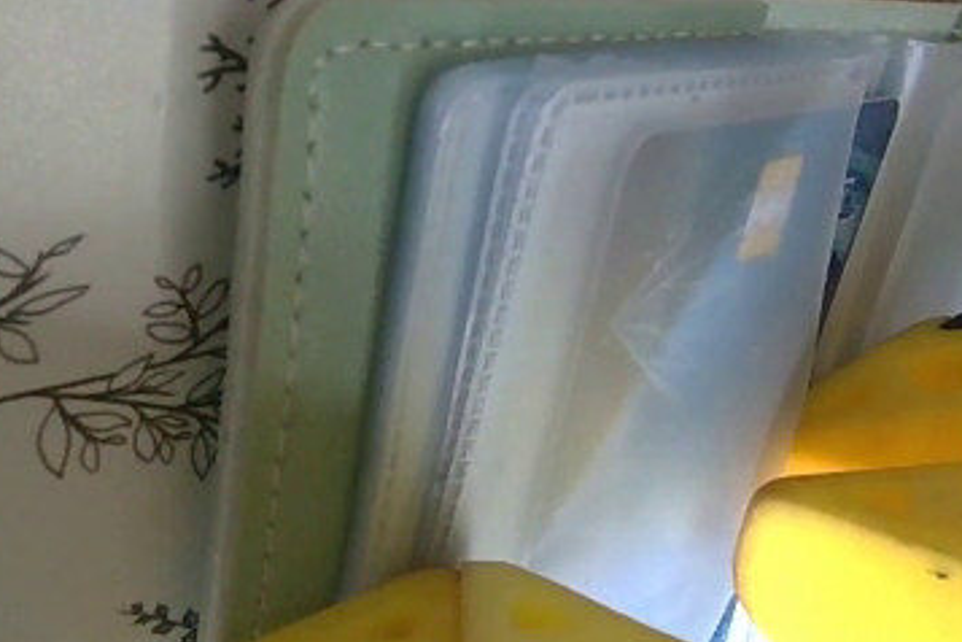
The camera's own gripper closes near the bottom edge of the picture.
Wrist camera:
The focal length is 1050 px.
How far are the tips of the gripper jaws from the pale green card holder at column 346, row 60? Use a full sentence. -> The separation between the fingertips and the pale green card holder at column 346, row 60 measures 53 mm.
